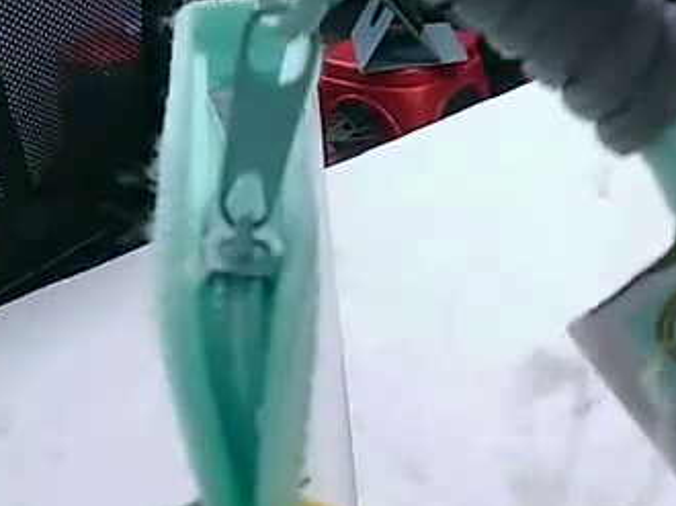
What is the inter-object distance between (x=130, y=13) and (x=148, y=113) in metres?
0.077

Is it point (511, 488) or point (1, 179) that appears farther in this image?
point (1, 179)

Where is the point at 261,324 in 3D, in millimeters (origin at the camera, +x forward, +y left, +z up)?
(112, 9, -9)

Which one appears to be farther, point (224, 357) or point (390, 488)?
point (390, 488)

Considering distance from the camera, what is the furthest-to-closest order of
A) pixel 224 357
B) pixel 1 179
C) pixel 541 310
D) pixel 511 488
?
1. pixel 1 179
2. pixel 541 310
3. pixel 511 488
4. pixel 224 357

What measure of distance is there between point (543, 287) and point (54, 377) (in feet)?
0.814

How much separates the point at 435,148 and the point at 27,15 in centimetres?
26.8

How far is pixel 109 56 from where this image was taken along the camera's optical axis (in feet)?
2.020

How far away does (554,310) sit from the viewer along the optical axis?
1.484ft

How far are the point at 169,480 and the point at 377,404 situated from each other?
0.317 ft

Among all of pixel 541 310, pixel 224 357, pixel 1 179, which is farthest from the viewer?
pixel 1 179

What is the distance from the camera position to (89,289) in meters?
0.517

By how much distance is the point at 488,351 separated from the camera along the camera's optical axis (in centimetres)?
43.0

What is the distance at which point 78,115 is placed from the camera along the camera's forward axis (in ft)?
2.033

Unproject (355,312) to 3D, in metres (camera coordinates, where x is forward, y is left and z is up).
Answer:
(0.469, -0.009, -0.030)

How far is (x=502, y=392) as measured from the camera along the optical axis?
402mm

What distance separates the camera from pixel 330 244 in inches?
20.98

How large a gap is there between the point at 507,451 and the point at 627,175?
0.257 meters

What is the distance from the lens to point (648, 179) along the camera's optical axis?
0.561 m

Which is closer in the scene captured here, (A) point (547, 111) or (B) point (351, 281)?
(B) point (351, 281)

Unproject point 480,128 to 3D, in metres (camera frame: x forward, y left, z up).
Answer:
(0.653, -0.098, 0.085)

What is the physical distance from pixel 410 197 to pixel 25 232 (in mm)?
263

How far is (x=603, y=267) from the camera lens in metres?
0.481
